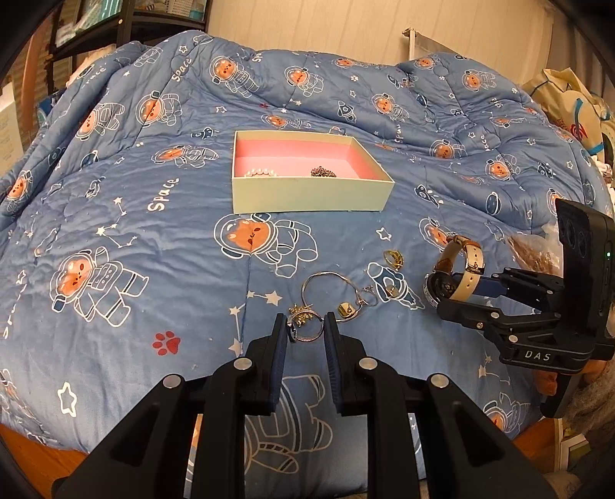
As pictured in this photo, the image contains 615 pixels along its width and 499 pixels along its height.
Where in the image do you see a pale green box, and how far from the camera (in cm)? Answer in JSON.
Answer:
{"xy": [308, 196], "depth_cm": 26.4}

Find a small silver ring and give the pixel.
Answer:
(308, 333)

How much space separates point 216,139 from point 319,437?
46.7 centimetres

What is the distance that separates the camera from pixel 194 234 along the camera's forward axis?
0.723ft

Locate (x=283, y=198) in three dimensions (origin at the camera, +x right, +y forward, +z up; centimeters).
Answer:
(-2.6, 25.9, 6.8)

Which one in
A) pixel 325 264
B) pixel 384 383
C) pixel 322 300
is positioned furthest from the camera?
pixel 325 264

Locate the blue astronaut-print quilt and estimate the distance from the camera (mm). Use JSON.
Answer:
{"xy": [153, 249], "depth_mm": 195}

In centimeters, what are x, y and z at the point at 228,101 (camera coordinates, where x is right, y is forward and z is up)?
(-18.4, 44.4, 37.3)

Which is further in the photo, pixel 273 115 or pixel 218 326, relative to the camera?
pixel 273 115

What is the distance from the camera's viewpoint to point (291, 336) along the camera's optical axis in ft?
0.546

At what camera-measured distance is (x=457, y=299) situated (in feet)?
0.509

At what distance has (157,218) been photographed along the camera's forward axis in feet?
0.738

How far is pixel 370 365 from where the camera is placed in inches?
3.01

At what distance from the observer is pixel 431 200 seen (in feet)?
1.208

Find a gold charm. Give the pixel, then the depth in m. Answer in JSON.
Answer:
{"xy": [346, 309], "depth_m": 0.193}

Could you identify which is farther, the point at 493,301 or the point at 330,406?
the point at 493,301

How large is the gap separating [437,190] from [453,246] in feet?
0.904

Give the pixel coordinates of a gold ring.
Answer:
[394, 258]

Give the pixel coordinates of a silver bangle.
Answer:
[330, 288]

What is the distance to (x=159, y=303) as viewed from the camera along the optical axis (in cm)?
15.9

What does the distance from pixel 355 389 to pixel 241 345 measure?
107 millimetres

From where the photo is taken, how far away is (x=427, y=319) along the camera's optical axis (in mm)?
196

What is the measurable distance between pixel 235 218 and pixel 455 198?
0.410 metres
